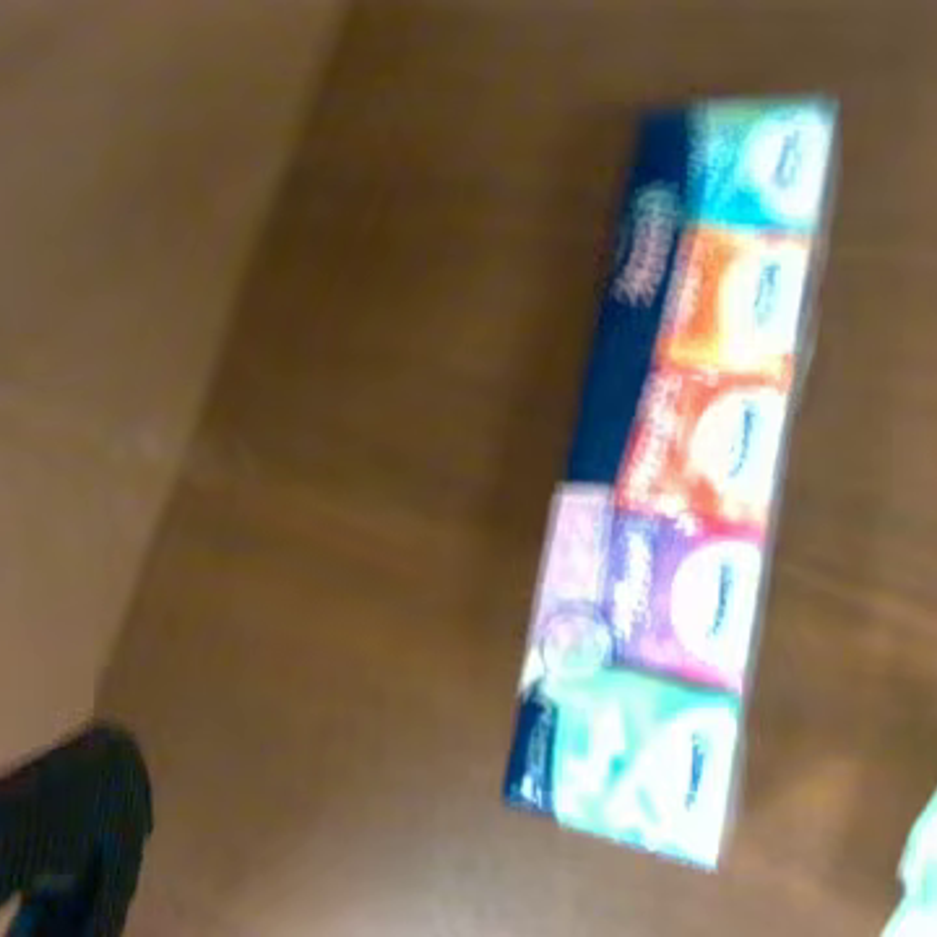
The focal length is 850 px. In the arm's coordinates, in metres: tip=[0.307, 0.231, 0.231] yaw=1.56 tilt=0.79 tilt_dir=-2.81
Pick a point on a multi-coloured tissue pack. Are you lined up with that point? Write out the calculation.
Multi-coloured tissue pack: at (678, 469)
Where the gripper would land if lowered vertically: (801, 728)
Offset right in the picture ≈ -0.031 m
Offset up in the picture ≈ 0.088 m
Picture right, in the arm's axes = (cos(yaw), sin(yaw)) = (cos(1.56), sin(1.56)) = (0.011, 1.000)
Picture up, in the arm's axes = (-sin(yaw), cos(yaw)) = (-1.000, 0.011)
Move = offset right × picture right + offset up × picture up = -0.031 × (0.011, 1.000) + 0.088 × (-1.000, 0.011) = (-0.088, -0.030) m
Goal = tip + move = (0.307, 0.231) + (-0.088, -0.030) = (0.219, 0.201) m
Distance to move = √((-0.088)² + (-0.030)²) = 0.093 m
Lined up (within 0.02 m)? 0.093 ≥ 0.02, so no
